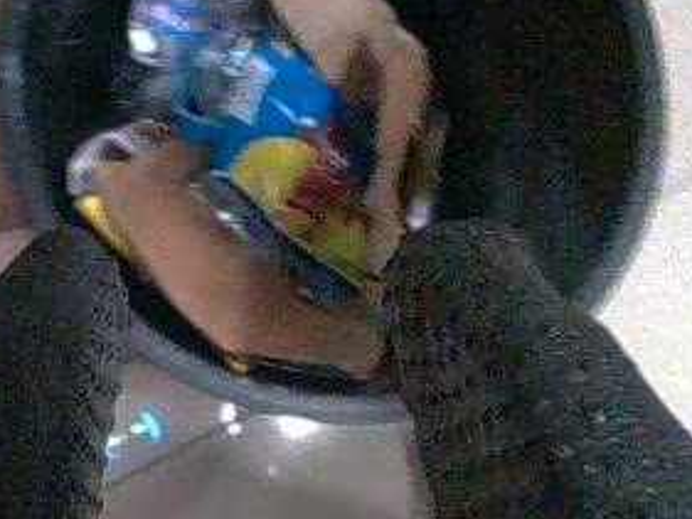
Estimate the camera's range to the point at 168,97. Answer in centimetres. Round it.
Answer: About 46 cm.
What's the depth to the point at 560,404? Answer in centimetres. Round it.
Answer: About 7 cm.
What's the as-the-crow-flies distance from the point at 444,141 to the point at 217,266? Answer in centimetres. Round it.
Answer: About 14 cm.
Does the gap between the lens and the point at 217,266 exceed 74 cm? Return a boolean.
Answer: False
